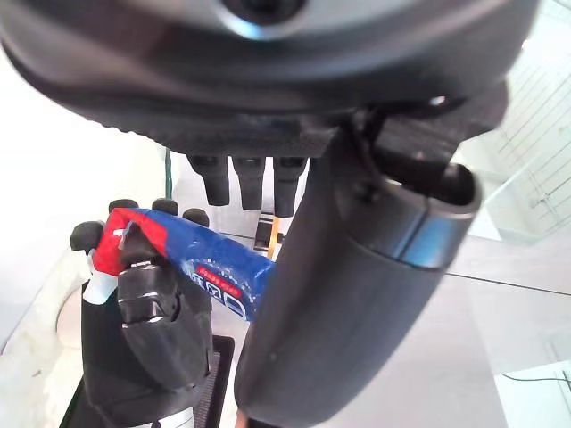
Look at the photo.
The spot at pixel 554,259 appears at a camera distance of 0.76 meters.
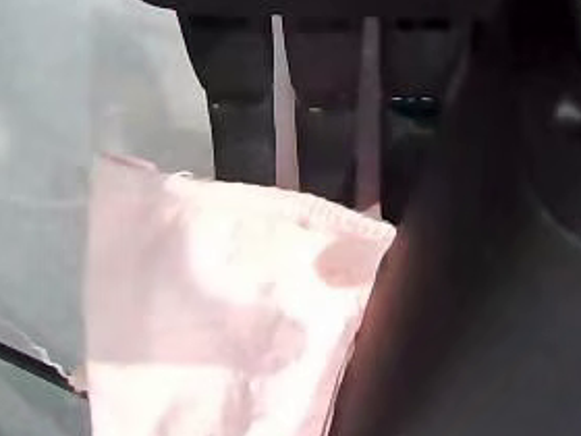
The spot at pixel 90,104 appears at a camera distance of 0.26 meters.
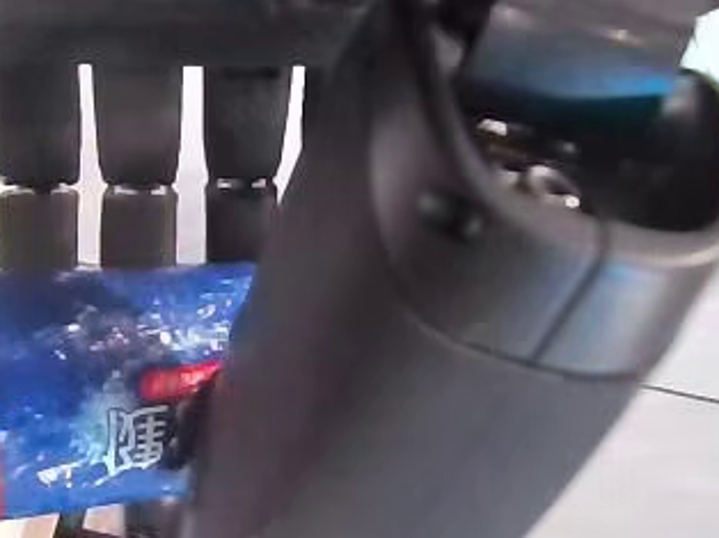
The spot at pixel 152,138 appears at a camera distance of 0.13 meters.
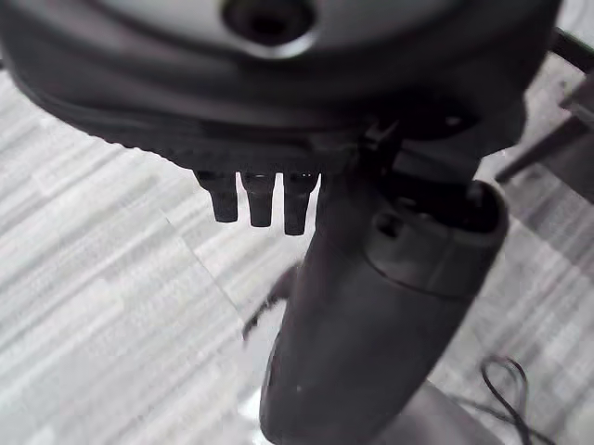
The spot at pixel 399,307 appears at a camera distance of 0.10 meters.
